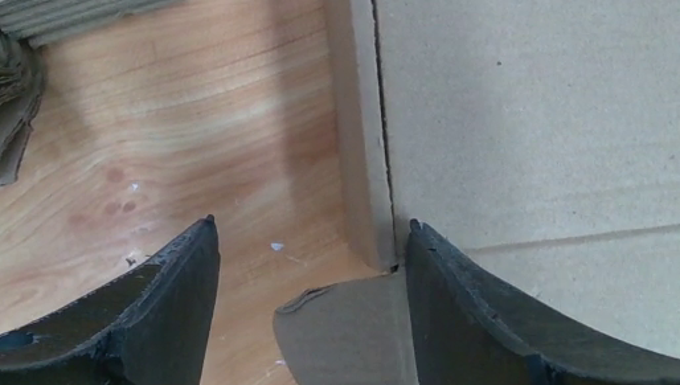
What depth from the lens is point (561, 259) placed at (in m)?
0.158

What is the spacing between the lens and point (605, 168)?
0.523ft

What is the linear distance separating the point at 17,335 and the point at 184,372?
38 millimetres

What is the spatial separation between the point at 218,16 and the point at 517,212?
0.114 meters

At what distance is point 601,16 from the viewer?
158 millimetres

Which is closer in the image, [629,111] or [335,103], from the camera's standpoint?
[629,111]

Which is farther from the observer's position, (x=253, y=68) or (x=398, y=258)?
(x=253, y=68)

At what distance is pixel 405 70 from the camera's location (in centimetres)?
15.1

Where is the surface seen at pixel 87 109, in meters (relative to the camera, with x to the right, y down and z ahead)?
(-0.083, -0.027, 0.183)

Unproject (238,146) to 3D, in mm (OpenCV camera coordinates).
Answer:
(-34, -16, 192)

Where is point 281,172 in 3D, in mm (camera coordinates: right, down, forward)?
(-20, -7, 195)

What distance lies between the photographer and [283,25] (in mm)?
192

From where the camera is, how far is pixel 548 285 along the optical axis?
0.157m

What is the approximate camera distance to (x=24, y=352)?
67 millimetres

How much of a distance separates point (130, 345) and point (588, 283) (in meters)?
0.126

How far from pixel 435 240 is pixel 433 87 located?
0.045 m

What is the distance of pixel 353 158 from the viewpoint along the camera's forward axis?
17.1cm

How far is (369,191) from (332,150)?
0.160 feet

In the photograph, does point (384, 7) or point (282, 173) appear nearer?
point (384, 7)

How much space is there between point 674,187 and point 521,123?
4.8 cm

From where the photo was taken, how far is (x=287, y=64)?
0.193m
